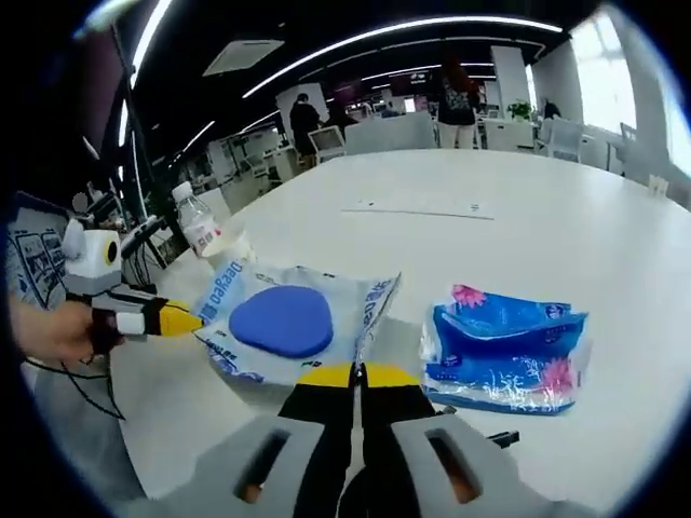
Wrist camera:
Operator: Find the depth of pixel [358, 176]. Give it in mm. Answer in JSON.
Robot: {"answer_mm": 655}
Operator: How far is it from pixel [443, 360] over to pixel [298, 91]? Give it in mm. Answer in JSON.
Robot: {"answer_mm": 5910}
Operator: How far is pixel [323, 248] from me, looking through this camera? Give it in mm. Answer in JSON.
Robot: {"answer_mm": 348}
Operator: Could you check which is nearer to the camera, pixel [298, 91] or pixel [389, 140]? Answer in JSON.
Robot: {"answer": "pixel [389, 140]"}
